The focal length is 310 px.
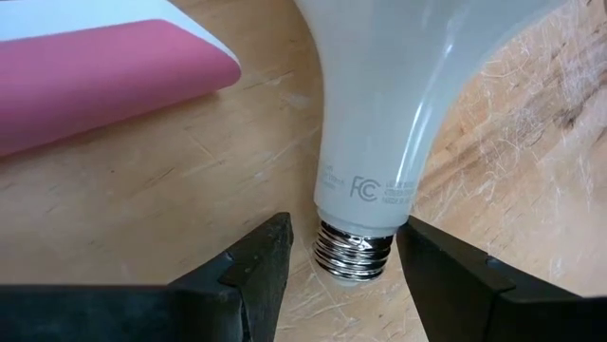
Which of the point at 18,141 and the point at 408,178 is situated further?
the point at 408,178

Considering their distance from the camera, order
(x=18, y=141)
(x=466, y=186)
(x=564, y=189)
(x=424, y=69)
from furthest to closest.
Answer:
(x=564, y=189) → (x=466, y=186) → (x=424, y=69) → (x=18, y=141)

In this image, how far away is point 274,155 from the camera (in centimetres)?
10.6

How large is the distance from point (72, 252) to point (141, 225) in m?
0.017

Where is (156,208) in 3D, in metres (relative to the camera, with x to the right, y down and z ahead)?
(-0.044, 0.010, 0.089)

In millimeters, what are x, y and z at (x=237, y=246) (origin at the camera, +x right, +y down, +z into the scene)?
(-17, 18, 77)

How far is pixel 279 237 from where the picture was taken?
0.088 m

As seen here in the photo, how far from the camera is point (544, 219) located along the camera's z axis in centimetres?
18.5

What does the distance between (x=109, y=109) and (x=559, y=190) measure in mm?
243

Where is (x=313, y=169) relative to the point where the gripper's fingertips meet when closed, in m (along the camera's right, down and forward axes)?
(-0.007, -0.021, 0.004)

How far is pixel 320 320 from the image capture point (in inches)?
4.46

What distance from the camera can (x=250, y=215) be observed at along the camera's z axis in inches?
4.02

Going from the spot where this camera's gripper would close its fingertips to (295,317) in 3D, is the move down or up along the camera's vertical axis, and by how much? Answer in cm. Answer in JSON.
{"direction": "down", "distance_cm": 3.2}

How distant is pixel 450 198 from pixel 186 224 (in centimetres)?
11.8

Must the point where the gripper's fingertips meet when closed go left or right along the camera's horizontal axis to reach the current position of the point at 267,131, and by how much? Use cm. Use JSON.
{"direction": "left", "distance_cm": 2.3}

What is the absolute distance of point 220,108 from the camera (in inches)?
3.87

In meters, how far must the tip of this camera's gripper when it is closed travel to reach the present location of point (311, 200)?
0.013

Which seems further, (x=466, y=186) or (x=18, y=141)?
(x=466, y=186)

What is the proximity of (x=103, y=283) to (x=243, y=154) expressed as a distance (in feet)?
0.175

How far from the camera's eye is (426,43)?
79 mm

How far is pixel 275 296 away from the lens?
0.289 feet

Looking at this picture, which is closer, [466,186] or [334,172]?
[334,172]

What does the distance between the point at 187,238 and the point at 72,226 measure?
0.029 metres

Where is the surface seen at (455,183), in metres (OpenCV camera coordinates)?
(0.073, 0.005, 0.149)

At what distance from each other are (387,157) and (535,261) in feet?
0.510

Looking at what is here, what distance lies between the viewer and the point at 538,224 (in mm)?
182

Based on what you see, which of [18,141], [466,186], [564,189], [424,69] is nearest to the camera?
[18,141]
